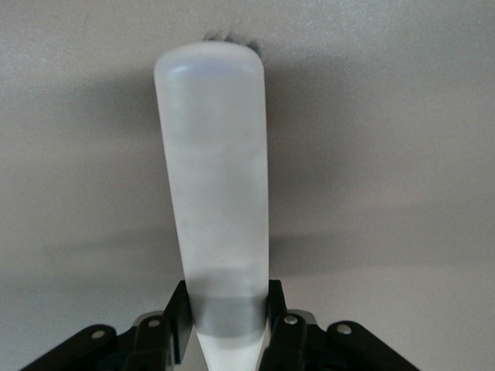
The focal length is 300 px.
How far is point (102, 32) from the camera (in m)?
0.14
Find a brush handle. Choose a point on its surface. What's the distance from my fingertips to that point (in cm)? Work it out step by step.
Where the fingertips would meet: pixel (229, 295), depth ≈ 16.4 cm
Brush handle: pixel (210, 81), depth ≈ 10.1 cm
Forward = object depth - fingertip depth = 10.1 - 16.4 = -6.3 cm
Right of the fingertips ≈ -0.2 cm
Down from the fingertips ≈ -9.5 cm
Total distance = sqrt(forward^2 + right^2 + down^2) = sqrt((-6.3)^2 + (-0.2)^2 + (-9.5)^2) = 11.4 cm
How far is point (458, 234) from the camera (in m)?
0.17
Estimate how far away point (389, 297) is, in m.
0.19
